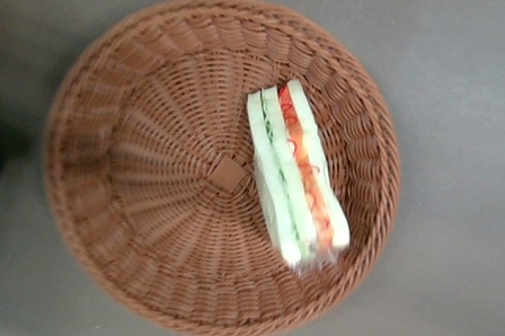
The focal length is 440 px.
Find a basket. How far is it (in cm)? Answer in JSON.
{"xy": [150, 153], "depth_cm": 38.7}
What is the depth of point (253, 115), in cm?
34.6
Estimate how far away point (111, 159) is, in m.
0.390
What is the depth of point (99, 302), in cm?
44.7
